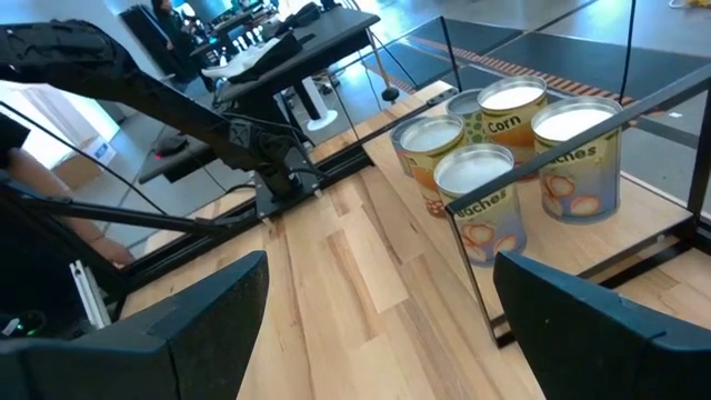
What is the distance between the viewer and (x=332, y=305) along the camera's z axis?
0.456 metres

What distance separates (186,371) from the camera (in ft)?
0.206

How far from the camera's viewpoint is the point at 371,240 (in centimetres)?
51.6

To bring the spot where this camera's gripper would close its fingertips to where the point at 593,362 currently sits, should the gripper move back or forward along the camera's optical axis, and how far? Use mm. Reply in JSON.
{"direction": "back", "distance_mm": 39}

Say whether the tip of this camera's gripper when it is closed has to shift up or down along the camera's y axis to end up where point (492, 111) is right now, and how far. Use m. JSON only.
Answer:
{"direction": "up", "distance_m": 0.113}

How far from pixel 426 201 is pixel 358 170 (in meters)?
0.254

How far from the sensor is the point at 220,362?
7.6cm

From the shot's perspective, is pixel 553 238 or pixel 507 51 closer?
pixel 553 238

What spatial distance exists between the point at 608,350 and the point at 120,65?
0.492m

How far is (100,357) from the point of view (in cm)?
4.4

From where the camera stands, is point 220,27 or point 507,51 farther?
point 220,27

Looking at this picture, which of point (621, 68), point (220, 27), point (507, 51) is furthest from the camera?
point (220, 27)

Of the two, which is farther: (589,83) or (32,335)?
(589,83)

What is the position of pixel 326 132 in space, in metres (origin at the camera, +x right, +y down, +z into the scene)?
(-0.200, -0.550, 2.853)

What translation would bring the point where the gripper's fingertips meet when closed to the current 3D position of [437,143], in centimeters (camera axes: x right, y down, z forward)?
(7.7, -7.9, 26.1)

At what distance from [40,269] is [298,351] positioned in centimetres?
59.2

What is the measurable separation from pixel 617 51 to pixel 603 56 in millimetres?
74

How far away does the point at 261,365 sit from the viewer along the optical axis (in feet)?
1.412

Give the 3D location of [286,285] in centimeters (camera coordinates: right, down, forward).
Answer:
(-9.4, 11.8, 52.0)

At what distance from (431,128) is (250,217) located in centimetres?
40.2

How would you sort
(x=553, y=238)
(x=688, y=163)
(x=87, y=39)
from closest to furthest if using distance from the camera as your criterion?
(x=553, y=238), (x=87, y=39), (x=688, y=163)

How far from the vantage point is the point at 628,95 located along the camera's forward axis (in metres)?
1.801

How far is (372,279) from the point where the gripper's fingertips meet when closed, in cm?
36.1

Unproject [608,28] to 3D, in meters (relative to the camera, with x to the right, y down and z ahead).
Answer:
(1.693, -1.149, 2.361)

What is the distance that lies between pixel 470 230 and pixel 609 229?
0.130 m

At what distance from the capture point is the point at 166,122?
1.613ft

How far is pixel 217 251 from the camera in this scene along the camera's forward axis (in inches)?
25.99
